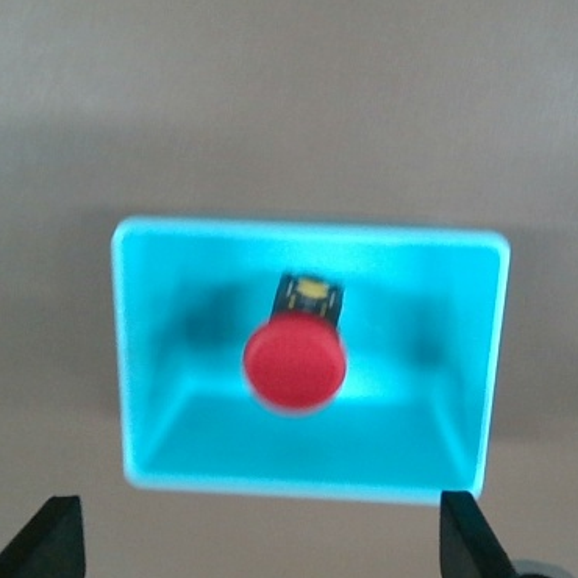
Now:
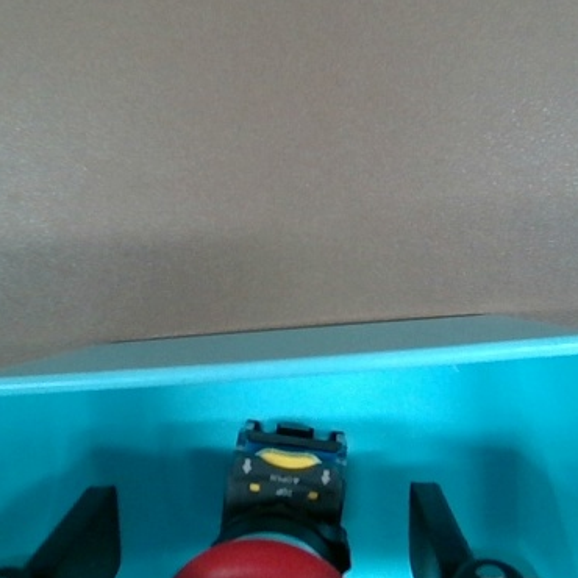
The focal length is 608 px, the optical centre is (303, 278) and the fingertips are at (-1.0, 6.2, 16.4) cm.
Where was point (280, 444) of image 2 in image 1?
[308, 278]
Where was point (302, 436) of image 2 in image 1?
[316, 282]
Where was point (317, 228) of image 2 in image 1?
[335, 152]
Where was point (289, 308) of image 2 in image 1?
[313, 201]
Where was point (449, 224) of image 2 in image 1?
[416, 157]
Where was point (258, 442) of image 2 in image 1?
[293, 280]
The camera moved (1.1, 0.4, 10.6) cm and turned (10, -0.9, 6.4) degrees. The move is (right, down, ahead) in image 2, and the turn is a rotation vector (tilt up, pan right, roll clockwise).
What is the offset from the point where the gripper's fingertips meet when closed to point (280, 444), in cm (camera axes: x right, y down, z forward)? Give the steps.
In image 1: (308, 278)
Lens distortion: small
Corrected for the turn = (308, 278) rotated by (-10, 0.9, -6.4) degrees = (324, 384)
Parallax in y = 384 - 444 = -60 px
Pixels from centre = 384 - 278 = 106 px
Depth = (focal length * move down - pixels from centre * move ahead) / parallax = (608 * 0.4 - 106 * 10.6) / (-60) = (243.2 - 1123.6) / (-60) = -880.4 / (-60) = 14.7 cm
Right of the camera = (x - centre x) * depth / focal length = (280 - 303) * 14.7 / 608 = -0.6 cm
Down from the camera = (y - centre y) * depth / focal length = (444 - 278) * 14.7 / 608 = 4.0 cm
From the fingertips = (right, down, depth) - fingertips = (-0.6, 4.0, 14.7) - (-1.0, 6.2, 16.4) = (0.4, -2.2, -1.7) cm
Would the fingertips close on that exact spot? no
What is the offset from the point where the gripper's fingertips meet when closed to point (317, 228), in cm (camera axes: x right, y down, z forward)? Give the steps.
In image 1: (335, 152)
Lens distortion: small
Corrected for the turn = (335, 152) rotated by (-10, 0.9, -6.4) degrees = (336, 256)
Parallax in y = 256 - 228 = 28 px
Pixels from centre = 256 - 278 = -22 px
Depth = (focal length * move down - pixels from centre * move ahead) / parallax = (608 * 0.4 - (-22) * 10.6) / 28 = (243.2 - (-233.2)) / 28 = 476.4 / 28 = 17.0 cm
Right of the camera = (x - centre x) * depth / focal length = (317 - 303) * 17.0 / 608 = 0.4 cm
Down from the camera = (y - centre y) * depth / focal length = (228 - 278) * 17.0 / 608 = -1.4 cm
From the fingertips = (right, down, depth) - fingertips = (0.4, -1.4, 17.0) - (-1.0, 6.2, 16.4) = (1.4, -7.6, 0.6) cm
Would the fingertips close on that exact spot? no
